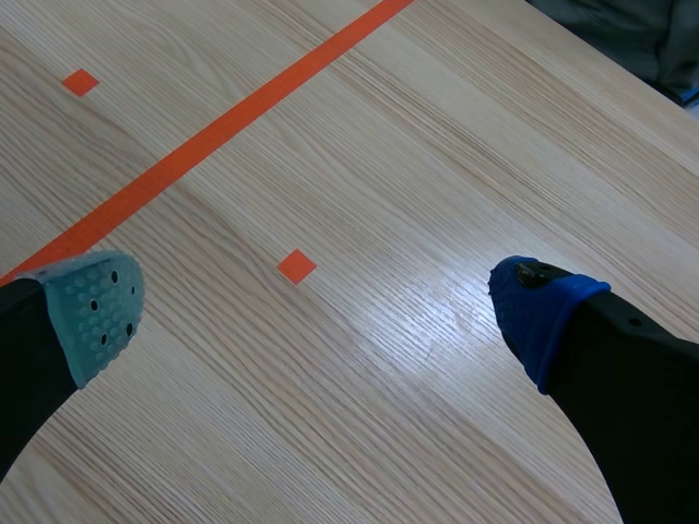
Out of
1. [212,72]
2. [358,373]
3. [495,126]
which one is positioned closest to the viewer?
[358,373]

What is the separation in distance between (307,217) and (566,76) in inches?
12.41

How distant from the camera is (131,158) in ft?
1.024

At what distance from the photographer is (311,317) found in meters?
0.293

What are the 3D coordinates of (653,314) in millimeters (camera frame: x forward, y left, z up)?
(344, -243, -45)

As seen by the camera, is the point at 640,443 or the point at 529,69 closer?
the point at 640,443

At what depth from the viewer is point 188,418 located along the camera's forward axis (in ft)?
0.840

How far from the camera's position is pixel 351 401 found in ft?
0.909

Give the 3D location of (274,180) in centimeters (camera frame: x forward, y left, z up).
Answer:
(32.7, 6.2, 6.1)

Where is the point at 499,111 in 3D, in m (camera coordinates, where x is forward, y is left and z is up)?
(0.396, -0.134, 0.138)

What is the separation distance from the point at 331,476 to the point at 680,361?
23.7cm

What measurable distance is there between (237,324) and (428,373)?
0.133m

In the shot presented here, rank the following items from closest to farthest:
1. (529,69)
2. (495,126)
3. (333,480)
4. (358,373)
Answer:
(333,480) < (358,373) < (495,126) < (529,69)

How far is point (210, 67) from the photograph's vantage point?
0.356 metres

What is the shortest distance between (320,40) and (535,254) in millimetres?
269

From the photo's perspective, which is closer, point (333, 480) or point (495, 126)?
point (333, 480)

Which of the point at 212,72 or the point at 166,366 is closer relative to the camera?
the point at 166,366

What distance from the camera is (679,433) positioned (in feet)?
0.206

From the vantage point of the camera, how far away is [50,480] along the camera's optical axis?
0.232m

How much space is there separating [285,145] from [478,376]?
227 millimetres

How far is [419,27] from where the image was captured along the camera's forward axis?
41.9 centimetres

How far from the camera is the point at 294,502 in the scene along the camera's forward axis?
0.819 ft

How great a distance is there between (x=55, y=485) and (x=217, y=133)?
0.251 metres
